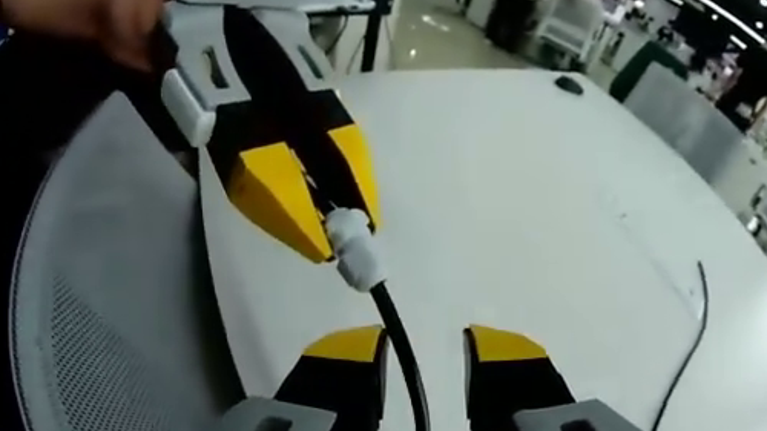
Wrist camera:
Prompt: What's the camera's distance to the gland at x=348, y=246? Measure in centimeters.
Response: 11.7 cm

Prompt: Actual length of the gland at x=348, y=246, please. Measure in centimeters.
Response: 3.3 cm

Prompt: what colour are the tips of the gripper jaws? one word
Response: Yellow

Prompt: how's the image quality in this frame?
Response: A bit soft and blurry, but usable.

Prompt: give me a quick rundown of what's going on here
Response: A gripper with coloured fingertips is holding a pale plastic fitting with a dark cable running out of it, above a smooth work surface. Another pair of gripper jaws sits open at the bottom of the frame, on either side of the cable. A mesh-patterned panel is on the left, and a busy, brightly lit room is visible in the background.

